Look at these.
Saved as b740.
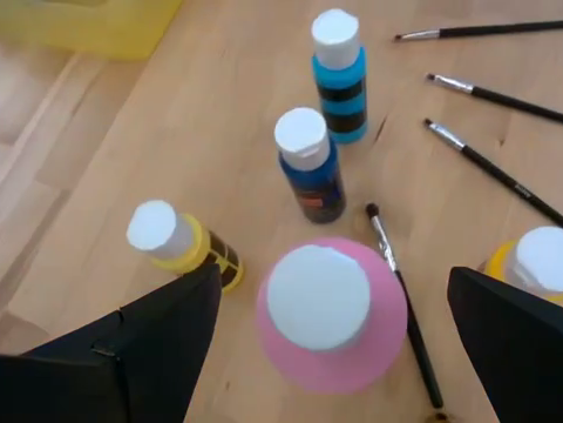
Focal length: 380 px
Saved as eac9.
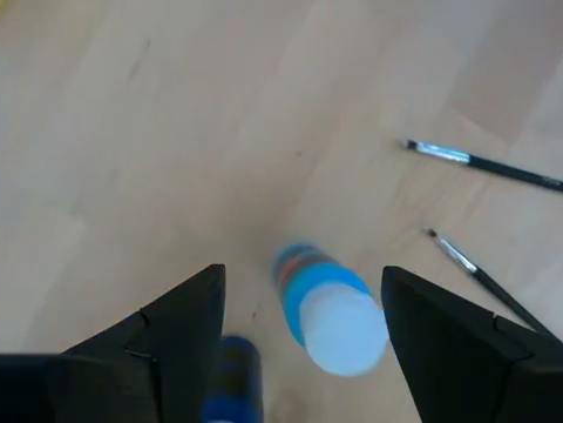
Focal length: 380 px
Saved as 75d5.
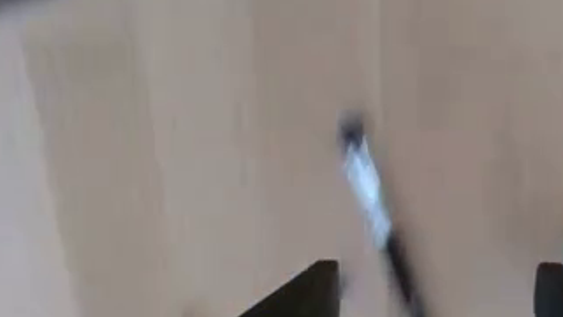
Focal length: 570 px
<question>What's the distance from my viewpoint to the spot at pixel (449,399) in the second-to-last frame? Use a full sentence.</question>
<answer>Measured from the camera, the spot at pixel (449,399) in the second-to-last frame is 7.4 cm away.</answer>
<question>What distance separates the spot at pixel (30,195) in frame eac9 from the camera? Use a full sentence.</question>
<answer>Looking through the camera, the spot at pixel (30,195) in frame eac9 is about 20.3 cm away.</answer>
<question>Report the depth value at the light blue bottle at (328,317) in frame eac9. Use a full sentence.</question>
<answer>The camera is separated from the light blue bottle at (328,317) in frame eac9 by 12.0 cm.</answer>
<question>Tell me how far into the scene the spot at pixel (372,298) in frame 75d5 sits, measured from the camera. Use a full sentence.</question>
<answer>The camera sees the spot at pixel (372,298) in frame 75d5 at a depth of 24.8 cm.</answer>
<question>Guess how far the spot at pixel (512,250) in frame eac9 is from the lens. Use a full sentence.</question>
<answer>Along the camera's viewing axis, the spot at pixel (512,250) in frame eac9 is 23.1 cm out.</answer>
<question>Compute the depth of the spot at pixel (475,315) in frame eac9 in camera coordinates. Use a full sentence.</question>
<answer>The depth of the spot at pixel (475,315) in frame eac9 is 7.6 cm.</answer>
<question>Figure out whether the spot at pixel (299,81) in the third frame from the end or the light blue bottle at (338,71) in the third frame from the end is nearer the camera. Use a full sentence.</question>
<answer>Between the light blue bottle at (338,71) in the third frame from the end and the spot at pixel (299,81) in the third frame from the end, the one closer to the camera is the light blue bottle at (338,71) in the third frame from the end.</answer>
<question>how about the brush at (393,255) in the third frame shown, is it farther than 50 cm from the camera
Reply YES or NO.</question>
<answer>NO.</answer>
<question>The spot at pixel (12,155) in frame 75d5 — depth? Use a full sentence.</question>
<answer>The spot at pixel (12,155) in frame 75d5 has a depth from the camera of 26.4 cm.</answer>
